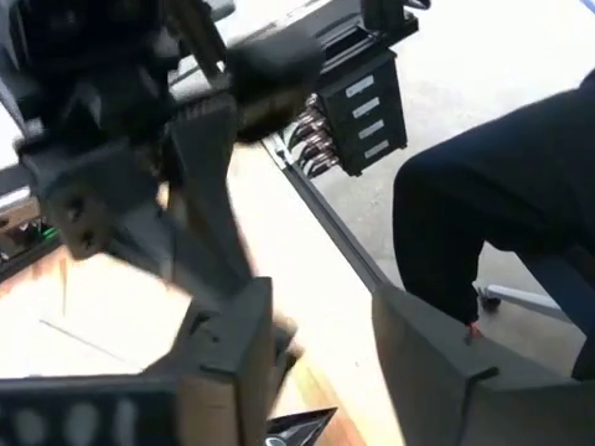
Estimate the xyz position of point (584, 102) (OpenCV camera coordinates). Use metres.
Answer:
(0.422, -0.178, 0.595)

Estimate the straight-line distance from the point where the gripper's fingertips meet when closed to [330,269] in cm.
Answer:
28.4

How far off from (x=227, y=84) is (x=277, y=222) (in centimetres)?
28.5

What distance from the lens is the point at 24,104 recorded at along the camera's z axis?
14.4 cm

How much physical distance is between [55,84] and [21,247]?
0.513 m

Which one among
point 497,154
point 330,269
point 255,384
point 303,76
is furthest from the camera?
point 497,154

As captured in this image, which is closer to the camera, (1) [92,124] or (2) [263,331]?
(2) [263,331]

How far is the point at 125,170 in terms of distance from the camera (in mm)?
139

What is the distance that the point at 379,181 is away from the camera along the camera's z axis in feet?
5.009

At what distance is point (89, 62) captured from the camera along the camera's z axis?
142 mm

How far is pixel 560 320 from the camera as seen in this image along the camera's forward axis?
37.58 inches

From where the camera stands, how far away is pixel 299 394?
329 mm

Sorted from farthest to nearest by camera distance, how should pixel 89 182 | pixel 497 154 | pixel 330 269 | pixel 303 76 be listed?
pixel 497 154, pixel 330 269, pixel 303 76, pixel 89 182

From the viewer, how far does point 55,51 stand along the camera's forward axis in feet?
0.449

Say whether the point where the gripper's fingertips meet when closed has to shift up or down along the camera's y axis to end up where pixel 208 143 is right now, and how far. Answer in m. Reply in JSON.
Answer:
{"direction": "up", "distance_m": 0.051}

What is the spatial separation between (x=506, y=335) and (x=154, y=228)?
114.3 centimetres

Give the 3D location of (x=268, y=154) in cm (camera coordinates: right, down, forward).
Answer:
(-3.8, -9.0, 52.7)

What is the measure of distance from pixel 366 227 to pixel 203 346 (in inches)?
54.19

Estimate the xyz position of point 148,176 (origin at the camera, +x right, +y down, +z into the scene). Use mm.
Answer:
(-53, -17, 142)

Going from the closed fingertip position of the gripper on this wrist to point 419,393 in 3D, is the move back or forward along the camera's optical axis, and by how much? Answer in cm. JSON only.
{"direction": "back", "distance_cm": 3.3}

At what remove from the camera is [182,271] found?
0.141 metres

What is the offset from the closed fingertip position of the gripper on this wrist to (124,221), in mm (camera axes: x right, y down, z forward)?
(-67, -21, 27)

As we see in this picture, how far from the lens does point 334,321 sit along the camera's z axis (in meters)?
0.358

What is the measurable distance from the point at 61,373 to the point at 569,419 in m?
0.500

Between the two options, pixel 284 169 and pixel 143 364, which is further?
pixel 284 169

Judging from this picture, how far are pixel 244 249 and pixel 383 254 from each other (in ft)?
4.008

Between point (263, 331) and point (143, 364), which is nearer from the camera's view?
point (263, 331)
